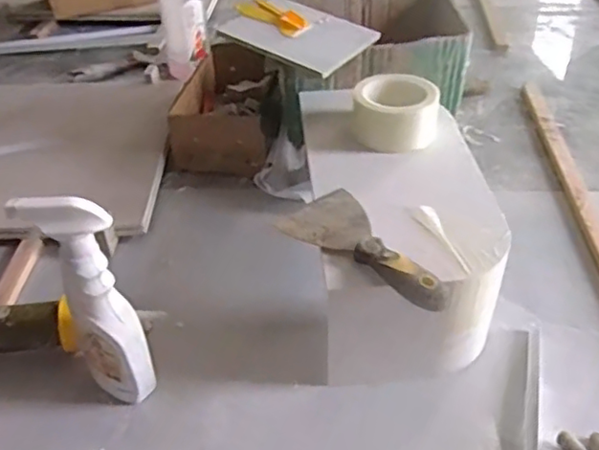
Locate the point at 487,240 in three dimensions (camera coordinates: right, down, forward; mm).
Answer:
(186, 16, 618)

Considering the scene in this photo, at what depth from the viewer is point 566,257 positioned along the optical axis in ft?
2.686

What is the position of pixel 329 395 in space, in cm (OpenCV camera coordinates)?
(3.2, 18.4, 67.2)

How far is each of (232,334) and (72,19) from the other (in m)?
1.006

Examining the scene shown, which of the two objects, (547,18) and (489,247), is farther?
(547,18)

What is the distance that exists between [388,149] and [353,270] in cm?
22.6

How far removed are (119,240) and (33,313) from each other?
0.201 m

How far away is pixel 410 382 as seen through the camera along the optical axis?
2.232ft

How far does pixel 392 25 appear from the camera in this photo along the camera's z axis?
0.996 m

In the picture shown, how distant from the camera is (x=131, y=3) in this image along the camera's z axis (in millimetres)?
1424

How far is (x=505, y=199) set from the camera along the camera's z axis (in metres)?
0.920

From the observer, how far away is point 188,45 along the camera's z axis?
1182 mm

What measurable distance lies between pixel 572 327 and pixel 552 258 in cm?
11.6

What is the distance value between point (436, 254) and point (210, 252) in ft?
1.172

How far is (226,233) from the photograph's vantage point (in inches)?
35.61

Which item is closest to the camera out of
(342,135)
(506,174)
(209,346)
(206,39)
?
(209,346)

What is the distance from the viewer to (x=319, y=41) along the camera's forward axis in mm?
862

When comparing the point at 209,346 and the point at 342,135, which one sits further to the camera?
the point at 342,135

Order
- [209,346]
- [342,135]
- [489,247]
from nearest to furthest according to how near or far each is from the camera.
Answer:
[489,247] → [209,346] → [342,135]

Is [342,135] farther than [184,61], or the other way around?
[184,61]

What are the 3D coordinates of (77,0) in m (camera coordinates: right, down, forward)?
(-0.498, -0.502, 1.398)

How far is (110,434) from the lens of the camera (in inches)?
25.56

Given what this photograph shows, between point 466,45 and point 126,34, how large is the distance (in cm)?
85.9
